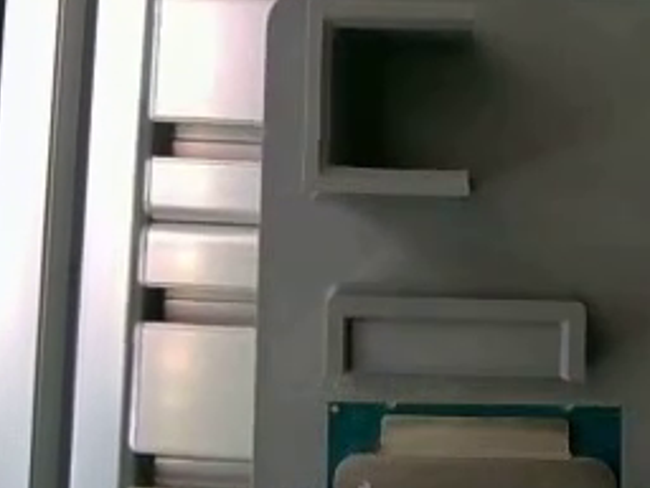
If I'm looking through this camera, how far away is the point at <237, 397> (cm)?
25

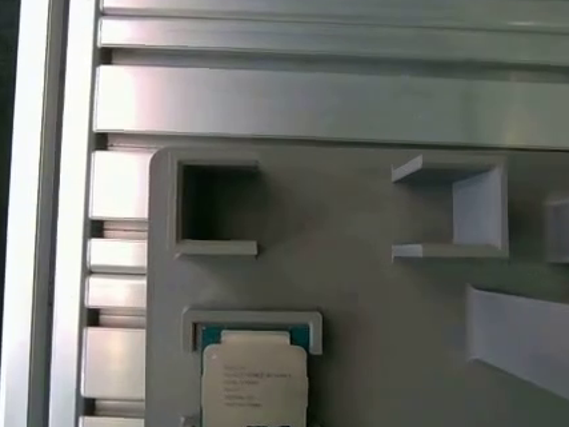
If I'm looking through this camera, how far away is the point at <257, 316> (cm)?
22

